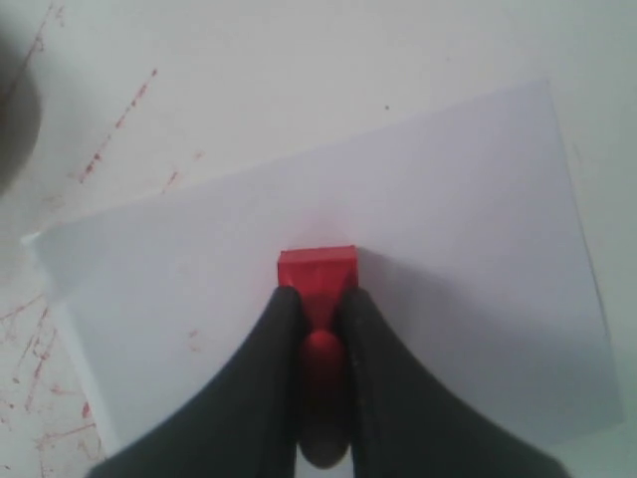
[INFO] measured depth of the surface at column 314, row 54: 5.0 inches
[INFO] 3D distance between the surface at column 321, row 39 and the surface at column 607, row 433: 5.4 inches
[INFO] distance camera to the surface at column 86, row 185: 5.2 inches
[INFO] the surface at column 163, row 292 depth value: 5.4 inches
